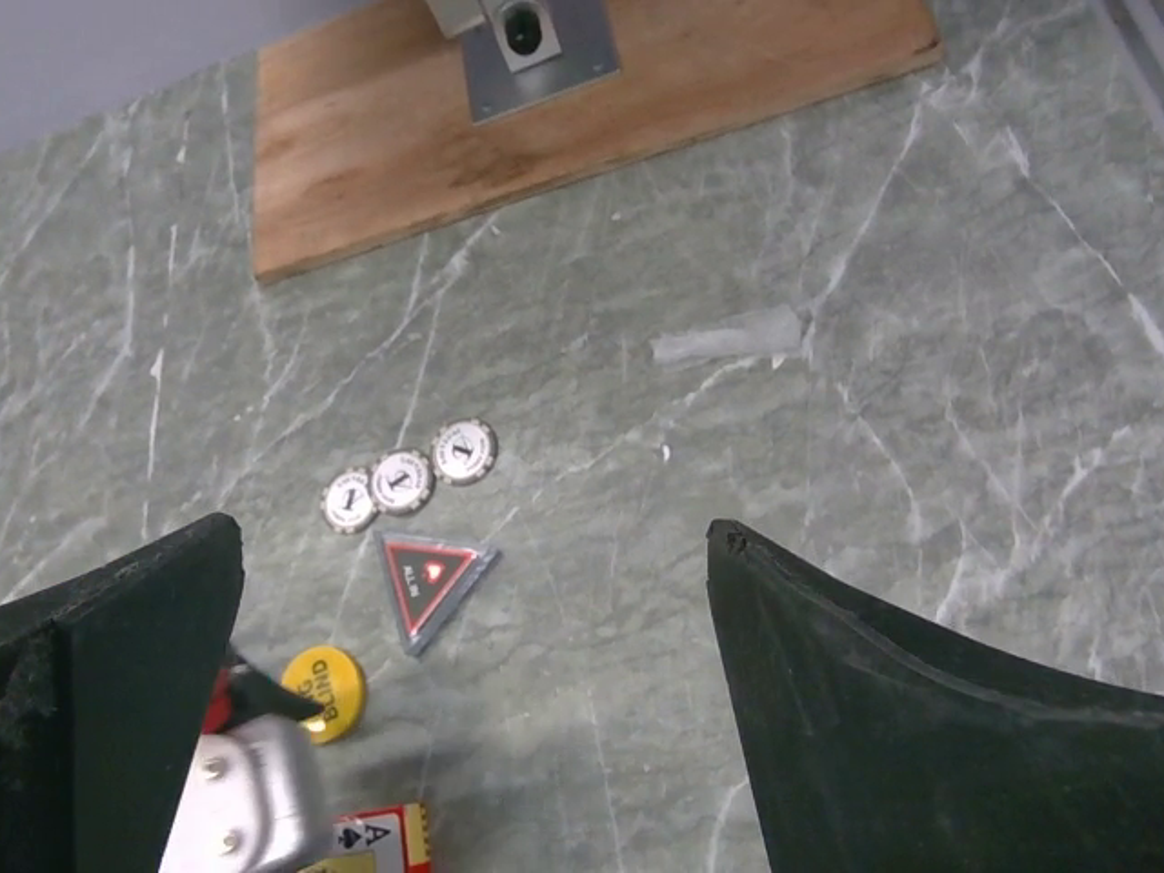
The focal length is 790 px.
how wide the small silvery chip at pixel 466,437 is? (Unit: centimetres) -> Something like 3.9 centimetres.
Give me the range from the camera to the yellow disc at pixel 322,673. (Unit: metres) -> It's 0.424 metres away.
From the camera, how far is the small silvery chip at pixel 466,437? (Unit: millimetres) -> Roughly 449 millimetres from the viewpoint.
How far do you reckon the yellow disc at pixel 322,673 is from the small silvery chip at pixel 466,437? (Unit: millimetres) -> Looks like 150 millimetres.
